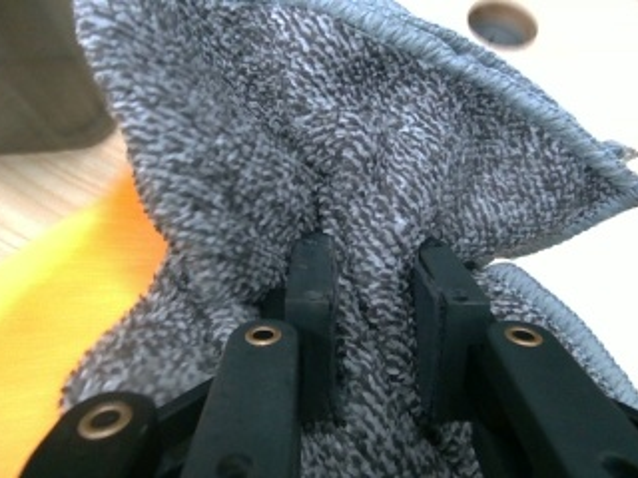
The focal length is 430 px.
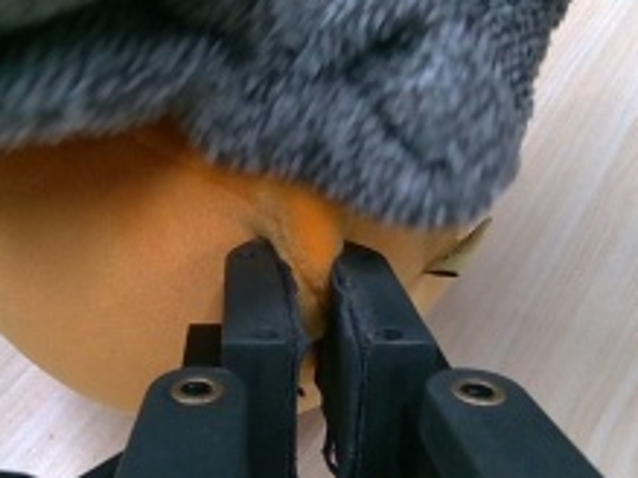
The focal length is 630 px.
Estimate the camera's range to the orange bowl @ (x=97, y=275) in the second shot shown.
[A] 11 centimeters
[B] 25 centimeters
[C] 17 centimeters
[A] 11 centimeters
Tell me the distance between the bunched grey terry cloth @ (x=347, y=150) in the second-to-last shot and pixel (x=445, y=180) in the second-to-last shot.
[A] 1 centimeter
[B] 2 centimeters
[B] 2 centimeters
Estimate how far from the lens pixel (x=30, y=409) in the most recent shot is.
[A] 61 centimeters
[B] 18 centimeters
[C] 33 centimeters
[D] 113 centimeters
[B] 18 centimeters
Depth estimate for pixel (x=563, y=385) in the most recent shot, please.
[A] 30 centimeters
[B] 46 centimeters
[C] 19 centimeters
[C] 19 centimeters
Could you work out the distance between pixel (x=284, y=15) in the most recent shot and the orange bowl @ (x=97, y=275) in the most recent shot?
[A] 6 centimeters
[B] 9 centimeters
[A] 6 centimeters
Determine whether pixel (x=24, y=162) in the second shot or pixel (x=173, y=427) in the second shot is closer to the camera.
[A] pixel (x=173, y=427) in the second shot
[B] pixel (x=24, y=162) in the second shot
[A] pixel (x=173, y=427) in the second shot
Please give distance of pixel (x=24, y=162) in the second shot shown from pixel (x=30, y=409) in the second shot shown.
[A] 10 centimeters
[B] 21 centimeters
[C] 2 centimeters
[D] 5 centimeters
[A] 10 centimeters
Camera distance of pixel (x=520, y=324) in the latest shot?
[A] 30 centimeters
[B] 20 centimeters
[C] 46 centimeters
[B] 20 centimeters
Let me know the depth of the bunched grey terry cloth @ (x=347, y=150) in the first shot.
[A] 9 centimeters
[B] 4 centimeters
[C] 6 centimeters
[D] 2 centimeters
[A] 9 centimeters
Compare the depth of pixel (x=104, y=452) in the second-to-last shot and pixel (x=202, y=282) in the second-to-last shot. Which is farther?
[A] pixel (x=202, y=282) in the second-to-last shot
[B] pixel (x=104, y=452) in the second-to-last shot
[A] pixel (x=202, y=282) in the second-to-last shot
